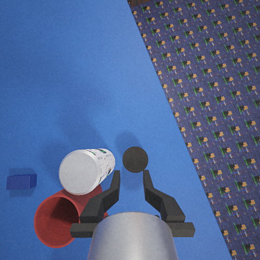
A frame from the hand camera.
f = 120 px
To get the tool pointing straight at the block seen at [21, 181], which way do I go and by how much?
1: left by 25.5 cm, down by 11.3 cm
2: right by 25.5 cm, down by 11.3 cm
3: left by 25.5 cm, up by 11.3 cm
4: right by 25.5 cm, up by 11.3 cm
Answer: 1: left by 25.5 cm, down by 11.3 cm
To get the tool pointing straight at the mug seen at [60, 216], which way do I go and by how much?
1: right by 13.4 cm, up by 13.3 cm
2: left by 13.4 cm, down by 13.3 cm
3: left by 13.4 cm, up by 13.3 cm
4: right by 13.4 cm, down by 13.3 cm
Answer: 2: left by 13.4 cm, down by 13.3 cm
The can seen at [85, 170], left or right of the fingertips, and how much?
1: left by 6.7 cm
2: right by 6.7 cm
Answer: 1: left by 6.7 cm
